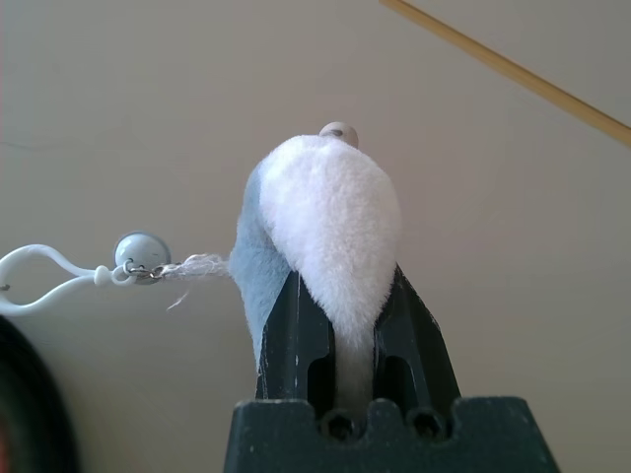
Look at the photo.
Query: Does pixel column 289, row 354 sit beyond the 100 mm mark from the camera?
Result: no
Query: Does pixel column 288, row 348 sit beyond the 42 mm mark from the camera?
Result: yes
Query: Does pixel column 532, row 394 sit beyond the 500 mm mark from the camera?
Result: no
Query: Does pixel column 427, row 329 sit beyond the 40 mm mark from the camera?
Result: yes
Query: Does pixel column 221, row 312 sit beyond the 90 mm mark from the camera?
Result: yes
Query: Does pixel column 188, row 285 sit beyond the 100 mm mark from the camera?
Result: yes
